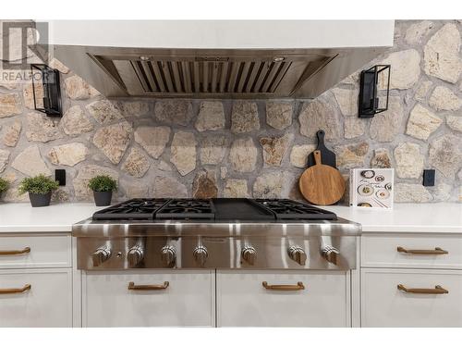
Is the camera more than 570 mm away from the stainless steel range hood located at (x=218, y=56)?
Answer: Yes
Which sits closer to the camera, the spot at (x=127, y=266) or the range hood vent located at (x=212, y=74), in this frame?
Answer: The spot at (x=127, y=266)
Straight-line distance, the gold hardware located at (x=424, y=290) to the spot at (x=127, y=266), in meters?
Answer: Roughly 1.228 m
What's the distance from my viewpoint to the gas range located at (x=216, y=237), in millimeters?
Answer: Roughly 1274 mm
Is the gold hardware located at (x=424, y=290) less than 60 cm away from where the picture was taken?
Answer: No
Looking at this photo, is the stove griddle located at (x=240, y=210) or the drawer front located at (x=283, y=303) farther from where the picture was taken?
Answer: The stove griddle
